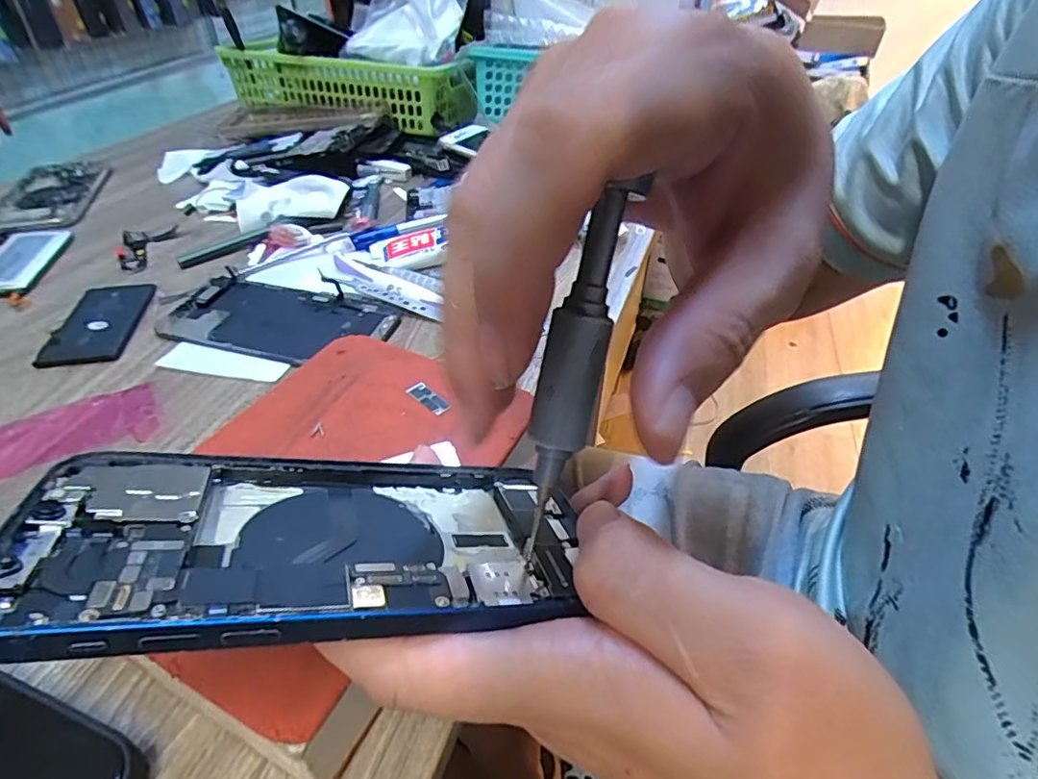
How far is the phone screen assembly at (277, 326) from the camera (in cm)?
36.5
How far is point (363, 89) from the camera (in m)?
0.642
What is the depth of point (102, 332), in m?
0.364
